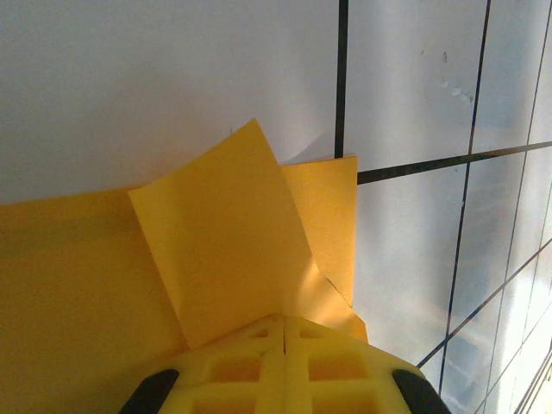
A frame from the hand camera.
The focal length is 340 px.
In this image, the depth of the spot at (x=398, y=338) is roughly 0.148 meters.
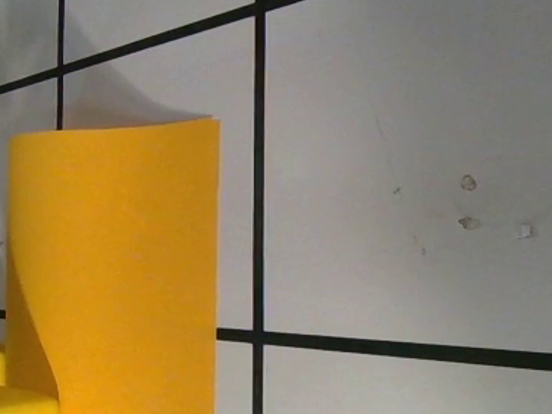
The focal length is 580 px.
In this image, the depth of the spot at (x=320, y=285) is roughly 0.161 meters.
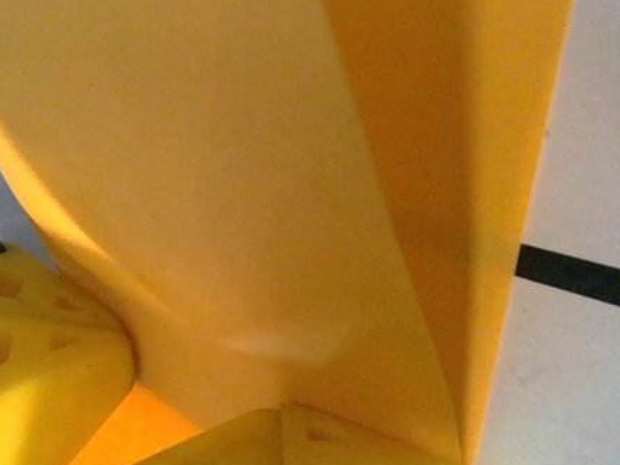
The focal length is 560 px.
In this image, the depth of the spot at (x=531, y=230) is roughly 0.064 meters.
